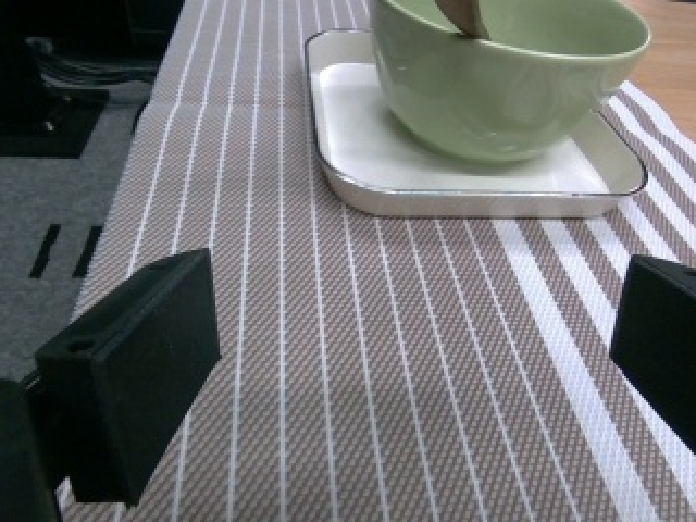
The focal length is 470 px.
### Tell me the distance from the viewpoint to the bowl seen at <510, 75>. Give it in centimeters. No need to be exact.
16 centimeters

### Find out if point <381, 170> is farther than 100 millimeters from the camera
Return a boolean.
true

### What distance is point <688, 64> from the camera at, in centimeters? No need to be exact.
36 centimeters

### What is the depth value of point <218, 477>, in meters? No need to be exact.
0.12 meters

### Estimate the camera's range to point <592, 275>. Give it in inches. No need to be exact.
7 inches

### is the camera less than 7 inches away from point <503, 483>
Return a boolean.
true

